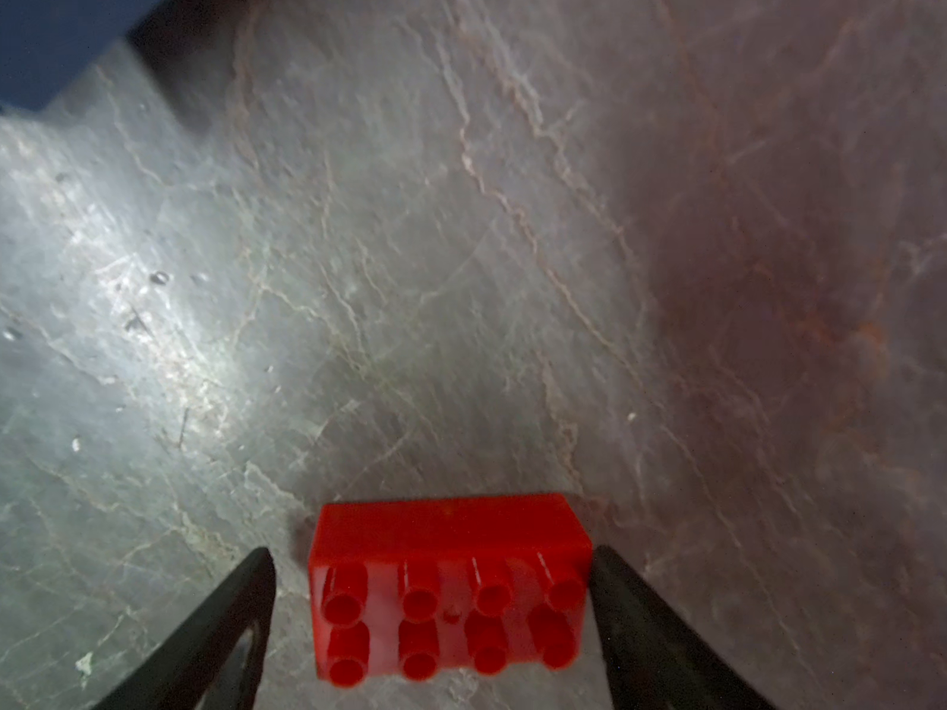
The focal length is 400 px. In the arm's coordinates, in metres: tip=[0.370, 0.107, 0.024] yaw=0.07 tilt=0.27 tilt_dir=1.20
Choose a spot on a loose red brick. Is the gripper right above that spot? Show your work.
Loose red brick: pixel (449, 583)
Spot straight below the gripper: (434, 573)
Error right in the image ~ 0.003 m
Error up in the image ~ 0.003 m
Image right, in the arm's axes = (cos(yaw), sin(yaw)) = (cos(0.07), sin(0.07)) = (0.998, 0.070)
Image up, in the arm's axes = (-sin(yaw), cos(yaw)) = (-0.070, 0.998)
Move = error right * image right + error up * image up = 0.003 * (0.998, 0.070) + 0.003 * (-0.070, 0.998) = (0.003, 0.003) m
Target = tip + move = (0.370, 0.107) + (0.003, 0.003) = (0.373, 0.110) m
Length of the move = sqrt(0.003**2 + 0.003**2) = 0.004 m
Lined up (within 0.02 m)? 0.004 < 0.02, so yes
